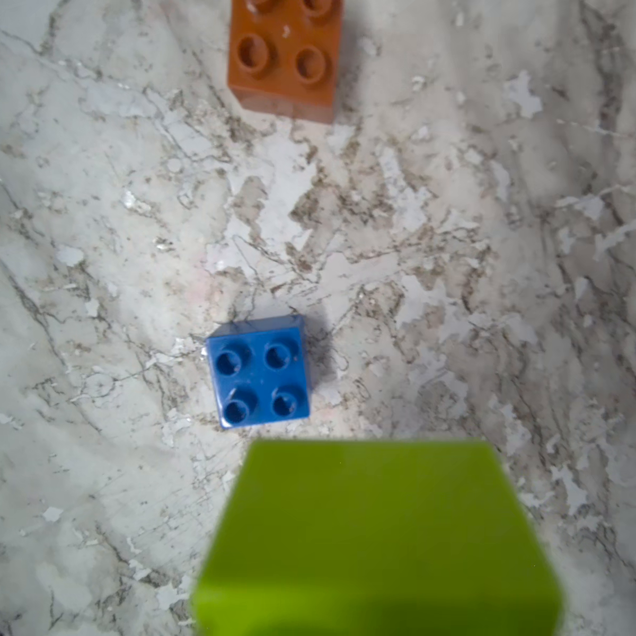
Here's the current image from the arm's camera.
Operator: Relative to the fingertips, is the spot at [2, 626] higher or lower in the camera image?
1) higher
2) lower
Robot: 2
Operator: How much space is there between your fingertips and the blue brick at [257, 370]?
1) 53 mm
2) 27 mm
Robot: 1
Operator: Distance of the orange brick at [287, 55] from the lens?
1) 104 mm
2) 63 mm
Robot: 1
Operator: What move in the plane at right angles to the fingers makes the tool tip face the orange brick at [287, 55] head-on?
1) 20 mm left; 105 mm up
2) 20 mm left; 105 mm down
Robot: 1
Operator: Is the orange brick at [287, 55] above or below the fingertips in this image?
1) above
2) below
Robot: 1
